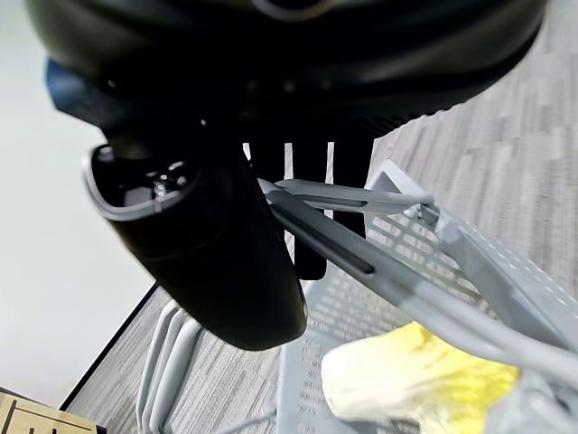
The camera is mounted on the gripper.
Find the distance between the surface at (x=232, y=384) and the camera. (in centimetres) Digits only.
109.6

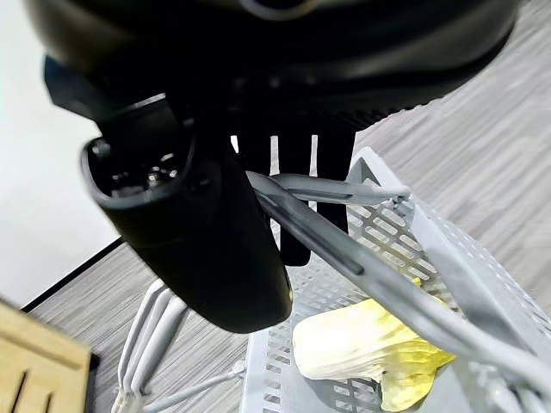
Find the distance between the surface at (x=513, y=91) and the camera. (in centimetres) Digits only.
109.3

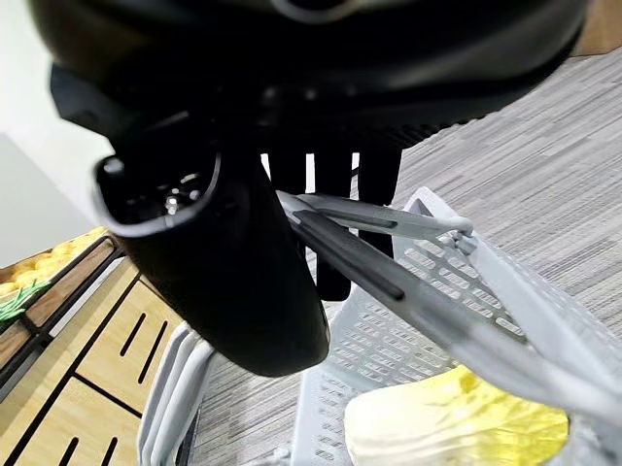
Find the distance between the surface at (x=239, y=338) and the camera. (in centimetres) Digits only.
6.5

